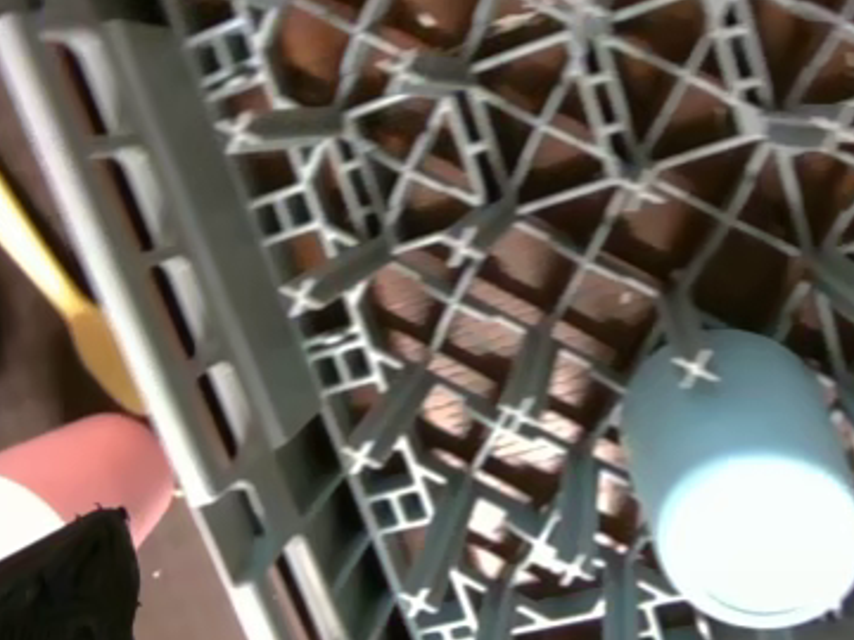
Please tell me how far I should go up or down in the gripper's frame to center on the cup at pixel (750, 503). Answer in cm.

6.8 down

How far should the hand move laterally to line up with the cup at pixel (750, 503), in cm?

6.9 right

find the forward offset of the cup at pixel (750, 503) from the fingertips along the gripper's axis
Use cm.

9.4

